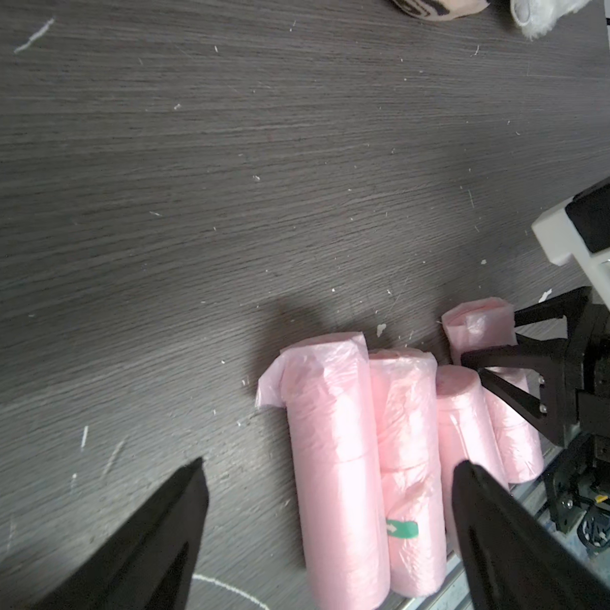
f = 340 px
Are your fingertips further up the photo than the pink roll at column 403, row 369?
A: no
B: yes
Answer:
A
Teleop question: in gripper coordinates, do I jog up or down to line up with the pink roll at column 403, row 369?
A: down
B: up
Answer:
A
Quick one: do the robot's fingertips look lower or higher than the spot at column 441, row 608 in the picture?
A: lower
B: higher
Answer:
B
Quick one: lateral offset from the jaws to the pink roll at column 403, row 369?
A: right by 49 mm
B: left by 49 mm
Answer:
A
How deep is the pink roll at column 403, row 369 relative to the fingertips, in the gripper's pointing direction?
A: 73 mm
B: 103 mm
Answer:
B
